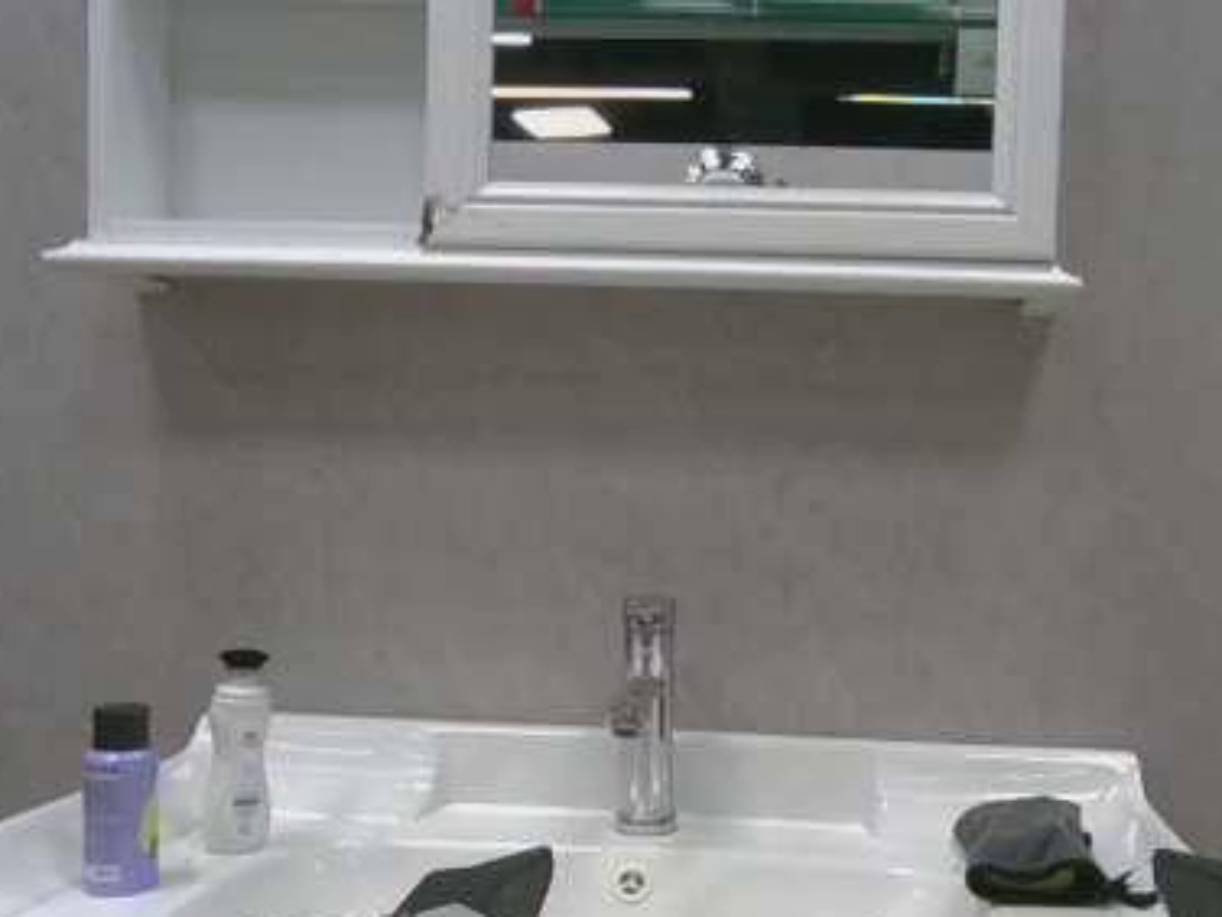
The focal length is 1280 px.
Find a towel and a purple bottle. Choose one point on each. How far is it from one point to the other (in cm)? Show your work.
Towel: pixel (1035, 850), depth ~ 88.2 cm
Purple bottle: pixel (118, 801), depth ~ 81.5 cm
Offset across the image ~ 60.5 cm
Depth offset = 88.2 - 81.5 = 6.7 cm
Total distance = sqrt(offset across the image**2 + depth offset**2) = sqrt(60.5**2 + 6.7**2) = 60.9 cm
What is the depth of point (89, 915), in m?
0.79
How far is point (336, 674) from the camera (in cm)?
110.8
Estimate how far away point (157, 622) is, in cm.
111.5
